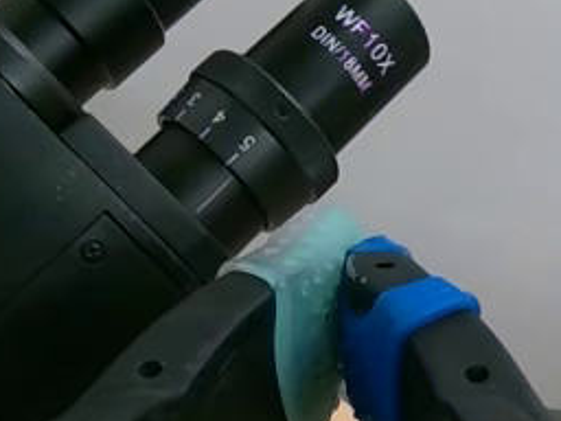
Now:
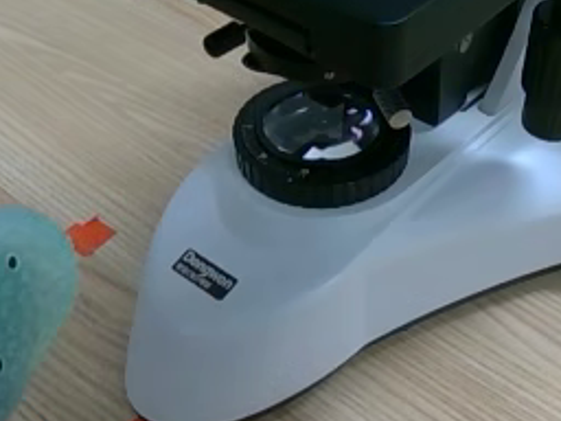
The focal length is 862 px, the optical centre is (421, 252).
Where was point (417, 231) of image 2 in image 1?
out of view
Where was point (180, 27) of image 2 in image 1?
out of view
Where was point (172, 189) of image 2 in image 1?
out of view
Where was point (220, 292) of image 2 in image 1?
out of view
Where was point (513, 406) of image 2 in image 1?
out of view
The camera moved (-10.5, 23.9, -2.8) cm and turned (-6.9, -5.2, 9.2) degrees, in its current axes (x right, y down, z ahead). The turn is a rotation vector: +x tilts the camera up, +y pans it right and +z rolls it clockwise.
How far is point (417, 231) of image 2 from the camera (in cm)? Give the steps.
Match in image 1: out of view, so can't triangulate
Depth by eye ≈ 31.3 cm
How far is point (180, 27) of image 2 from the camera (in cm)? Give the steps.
Match in image 1: out of view, so can't triangulate
Depth by eye ≈ 50.0 cm
